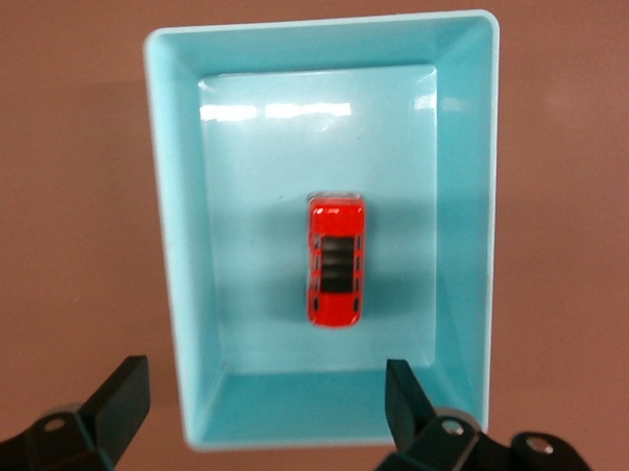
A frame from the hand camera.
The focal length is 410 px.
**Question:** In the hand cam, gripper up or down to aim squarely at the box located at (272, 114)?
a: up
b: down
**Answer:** a

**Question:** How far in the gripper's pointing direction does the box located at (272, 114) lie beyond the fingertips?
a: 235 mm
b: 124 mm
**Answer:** a

